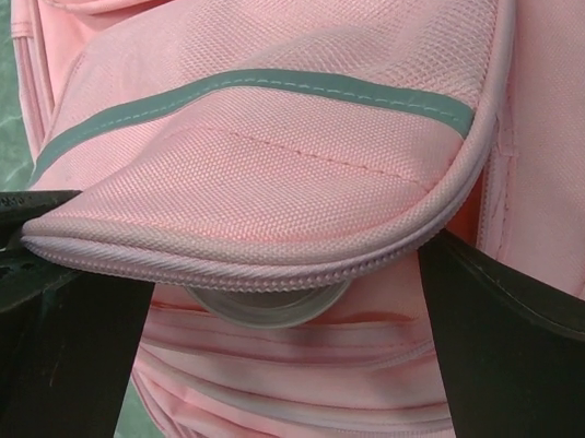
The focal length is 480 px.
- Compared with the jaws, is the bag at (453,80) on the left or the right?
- For the bag, it's right.
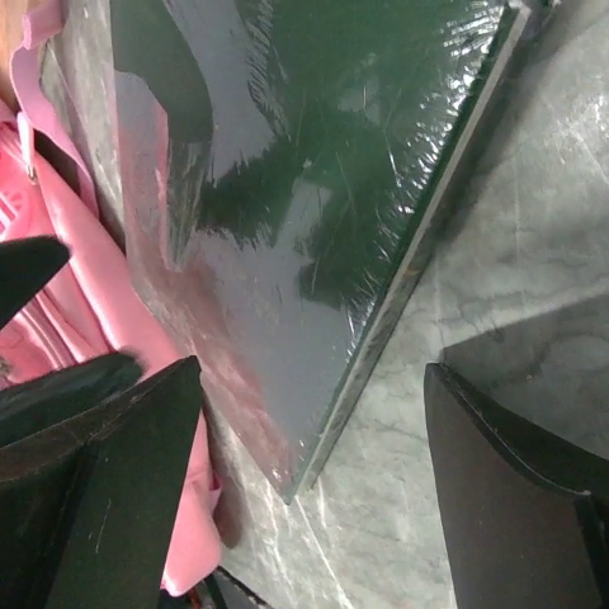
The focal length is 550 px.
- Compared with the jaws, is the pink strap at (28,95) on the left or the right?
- For the pink strap at (28,95), it's left.
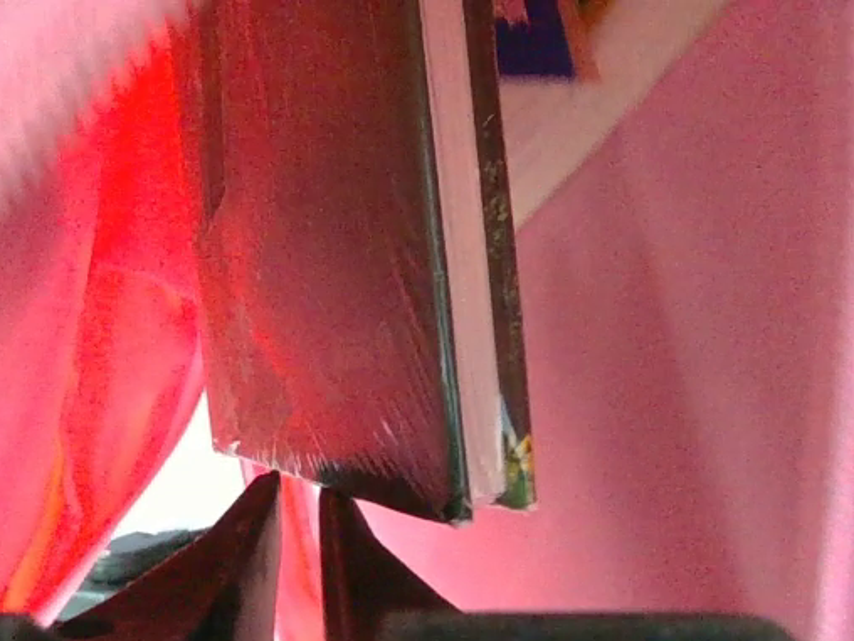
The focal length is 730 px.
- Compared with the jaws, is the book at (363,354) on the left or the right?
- For the book at (363,354), it's right.
